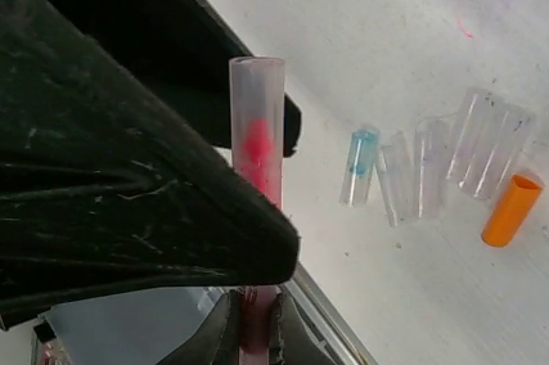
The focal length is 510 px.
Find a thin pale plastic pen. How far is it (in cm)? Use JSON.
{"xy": [256, 79], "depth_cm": 11.1}
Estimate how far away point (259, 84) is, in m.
0.112
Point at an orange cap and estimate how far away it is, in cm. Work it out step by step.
Pixel: (525, 189)
Edge pixels: (488, 244), (531, 177)
Size in pixels = √((531 - 488)² + (244 - 177)²) = 80 px
Actual size ≈ 3.3 cm
Depth = focal length × actual size / size in pixels = 510 × 3.3 / 80 = 21.0 cm
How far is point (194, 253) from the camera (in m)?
0.098
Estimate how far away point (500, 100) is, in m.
0.205
